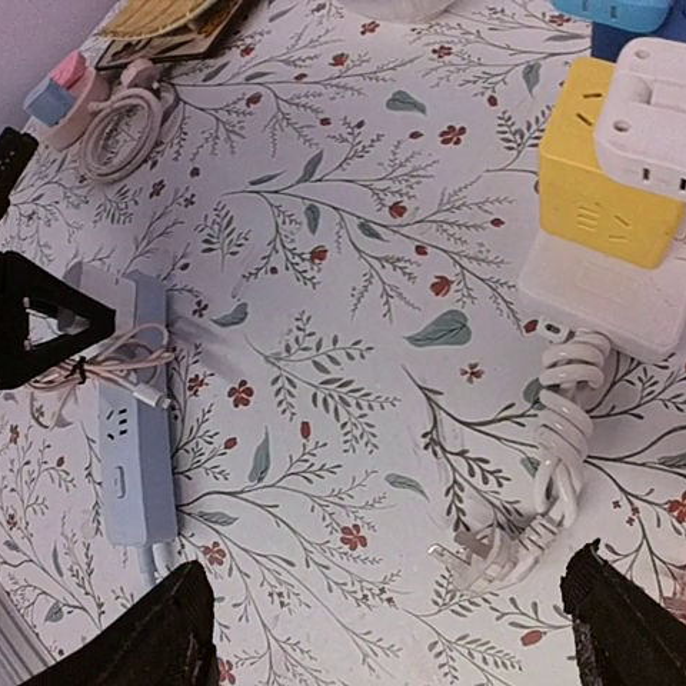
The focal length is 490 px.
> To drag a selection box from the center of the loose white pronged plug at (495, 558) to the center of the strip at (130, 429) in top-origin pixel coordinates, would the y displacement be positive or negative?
negative
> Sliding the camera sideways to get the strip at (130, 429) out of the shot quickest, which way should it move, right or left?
right
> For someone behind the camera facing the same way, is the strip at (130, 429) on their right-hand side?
no
